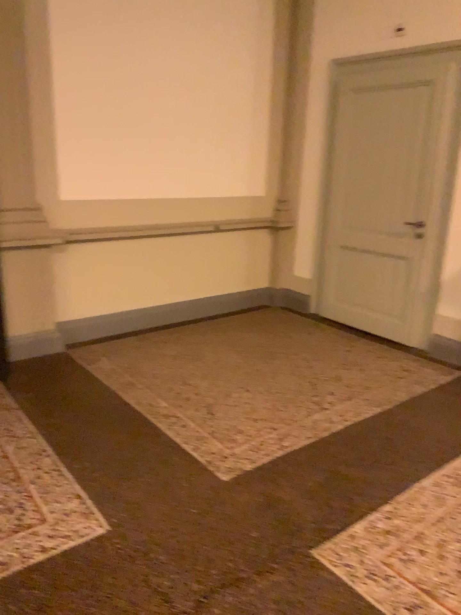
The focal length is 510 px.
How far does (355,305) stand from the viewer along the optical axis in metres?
4.50

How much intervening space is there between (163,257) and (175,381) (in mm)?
1485

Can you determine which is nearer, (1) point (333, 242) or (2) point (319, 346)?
(2) point (319, 346)

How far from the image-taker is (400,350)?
161 inches

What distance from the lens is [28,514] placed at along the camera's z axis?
6.88 feet

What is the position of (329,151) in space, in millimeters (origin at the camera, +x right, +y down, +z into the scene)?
(871, -1308, 4480)

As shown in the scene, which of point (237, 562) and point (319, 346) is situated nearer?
point (237, 562)

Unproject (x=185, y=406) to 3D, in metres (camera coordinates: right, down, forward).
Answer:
(-0.27, 0.63, 3.08)

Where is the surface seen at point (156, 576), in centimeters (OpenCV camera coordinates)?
(-26, 97, 181)

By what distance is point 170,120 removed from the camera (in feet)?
14.0

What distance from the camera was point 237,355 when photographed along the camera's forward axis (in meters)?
3.90

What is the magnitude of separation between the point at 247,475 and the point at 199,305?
8.41 ft

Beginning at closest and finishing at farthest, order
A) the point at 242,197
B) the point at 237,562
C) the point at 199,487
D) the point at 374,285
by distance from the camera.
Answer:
the point at 237,562
the point at 199,487
the point at 374,285
the point at 242,197

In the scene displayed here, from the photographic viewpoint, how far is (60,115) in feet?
12.1

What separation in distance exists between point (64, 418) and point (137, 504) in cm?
90

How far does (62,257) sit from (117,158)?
2.94 feet

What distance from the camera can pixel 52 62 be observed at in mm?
3561

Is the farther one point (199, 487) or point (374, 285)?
point (374, 285)

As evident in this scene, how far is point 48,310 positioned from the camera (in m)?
3.92

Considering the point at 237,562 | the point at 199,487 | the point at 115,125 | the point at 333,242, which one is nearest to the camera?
the point at 237,562

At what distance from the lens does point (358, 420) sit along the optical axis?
297 centimetres

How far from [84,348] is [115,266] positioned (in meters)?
0.74

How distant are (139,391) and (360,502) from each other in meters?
1.56
